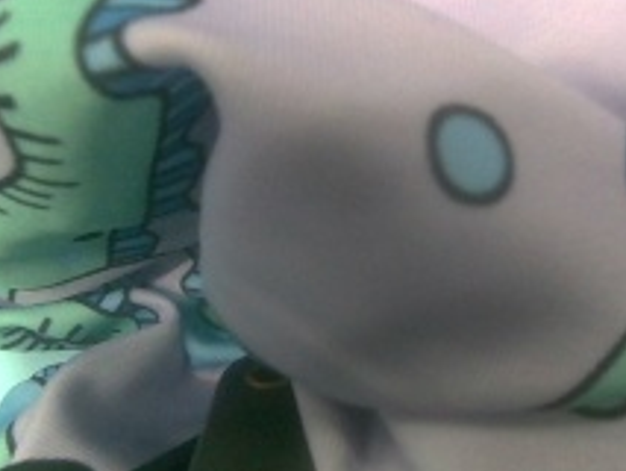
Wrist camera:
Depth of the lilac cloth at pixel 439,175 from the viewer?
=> About 6.0 centimetres
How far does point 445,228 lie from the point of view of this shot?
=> About 6.1 centimetres
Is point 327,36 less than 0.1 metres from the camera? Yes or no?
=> Yes
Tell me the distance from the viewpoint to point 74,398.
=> About 9.6 centimetres
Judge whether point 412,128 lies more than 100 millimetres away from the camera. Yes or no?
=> No
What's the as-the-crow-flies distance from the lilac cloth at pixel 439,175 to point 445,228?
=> About 0.5 centimetres
